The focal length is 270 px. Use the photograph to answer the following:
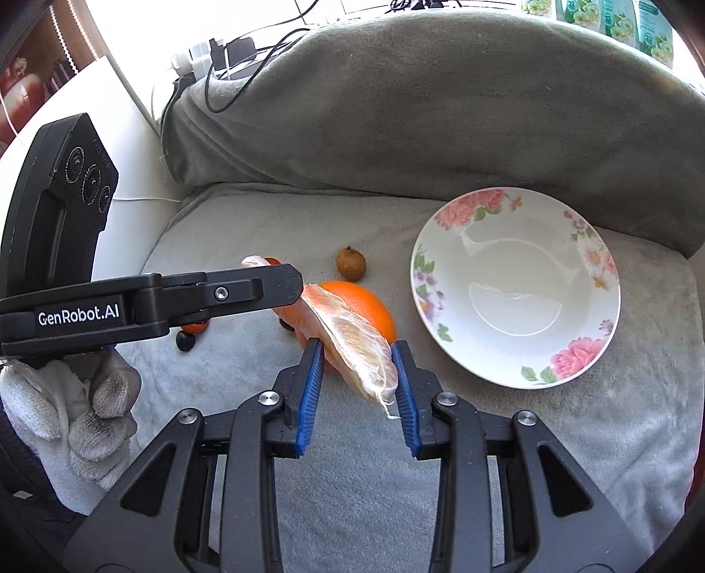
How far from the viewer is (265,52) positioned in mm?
278

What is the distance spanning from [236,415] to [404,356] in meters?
0.066

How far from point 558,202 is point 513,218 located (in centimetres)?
5.0

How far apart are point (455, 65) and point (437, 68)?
0.58 inches

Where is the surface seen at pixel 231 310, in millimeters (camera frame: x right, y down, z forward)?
(-48, 13, 98)

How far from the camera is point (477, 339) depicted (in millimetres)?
174

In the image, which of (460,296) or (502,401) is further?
(460,296)

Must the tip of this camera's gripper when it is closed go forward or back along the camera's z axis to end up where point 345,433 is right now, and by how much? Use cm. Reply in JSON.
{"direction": "forward", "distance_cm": 4.9}

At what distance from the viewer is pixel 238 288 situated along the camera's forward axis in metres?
0.098

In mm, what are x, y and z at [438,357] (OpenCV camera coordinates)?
(63, 59, 191)

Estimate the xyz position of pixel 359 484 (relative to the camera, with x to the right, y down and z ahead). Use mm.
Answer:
(4, 145, 151)

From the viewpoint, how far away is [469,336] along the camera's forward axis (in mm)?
175

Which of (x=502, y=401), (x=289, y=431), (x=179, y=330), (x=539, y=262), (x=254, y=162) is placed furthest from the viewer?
(x=254, y=162)

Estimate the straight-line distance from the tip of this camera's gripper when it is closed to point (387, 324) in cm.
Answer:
5.2

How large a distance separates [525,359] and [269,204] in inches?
14.01

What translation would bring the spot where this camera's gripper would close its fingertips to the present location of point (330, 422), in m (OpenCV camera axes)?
(-0.019, 0.073, 0.056)

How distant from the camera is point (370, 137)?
23.2cm

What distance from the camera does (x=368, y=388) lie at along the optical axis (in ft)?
0.283

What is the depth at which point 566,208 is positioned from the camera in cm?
18.8

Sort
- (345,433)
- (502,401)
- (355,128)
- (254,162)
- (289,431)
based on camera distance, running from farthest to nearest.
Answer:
(254,162) > (355,128) > (345,433) > (502,401) > (289,431)

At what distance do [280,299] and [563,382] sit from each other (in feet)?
0.568

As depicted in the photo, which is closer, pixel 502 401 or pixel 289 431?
pixel 289 431

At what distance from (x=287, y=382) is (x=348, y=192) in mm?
280

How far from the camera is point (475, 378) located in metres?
0.173

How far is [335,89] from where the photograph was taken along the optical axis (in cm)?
19.4

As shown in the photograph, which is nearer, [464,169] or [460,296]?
[460,296]

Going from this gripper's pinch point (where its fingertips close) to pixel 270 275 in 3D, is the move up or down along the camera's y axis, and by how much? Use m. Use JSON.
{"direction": "up", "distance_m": 0.037}
